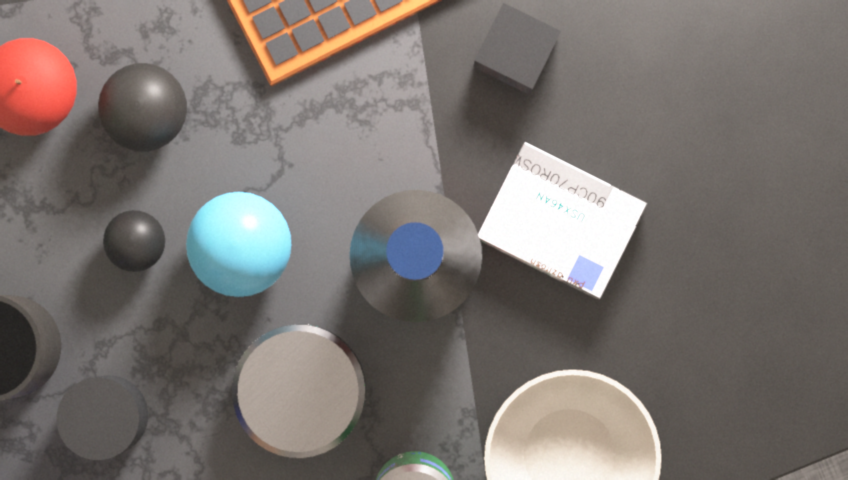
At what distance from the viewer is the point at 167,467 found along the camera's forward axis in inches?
60.34

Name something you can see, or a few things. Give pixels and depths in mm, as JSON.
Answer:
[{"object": "can", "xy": [298, 390], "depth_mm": 1499}]

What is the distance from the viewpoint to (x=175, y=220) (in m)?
1.538

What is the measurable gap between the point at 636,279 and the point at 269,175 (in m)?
0.249

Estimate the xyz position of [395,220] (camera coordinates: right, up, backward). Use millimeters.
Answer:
(-16, 11, -1314)

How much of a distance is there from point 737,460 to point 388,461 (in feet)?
0.746

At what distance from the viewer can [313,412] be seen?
1.499 meters

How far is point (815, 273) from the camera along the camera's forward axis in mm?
1539

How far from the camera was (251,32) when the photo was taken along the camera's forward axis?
1.527 meters

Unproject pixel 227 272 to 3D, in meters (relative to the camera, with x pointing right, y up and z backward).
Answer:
(-0.123, -0.020, -1.476)

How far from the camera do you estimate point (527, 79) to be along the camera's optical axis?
1.501 meters

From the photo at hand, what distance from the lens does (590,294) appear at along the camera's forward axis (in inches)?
59.63

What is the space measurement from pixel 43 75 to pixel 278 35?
154 mm

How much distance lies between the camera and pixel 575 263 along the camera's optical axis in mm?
1510

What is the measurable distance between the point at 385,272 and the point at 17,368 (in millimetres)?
336
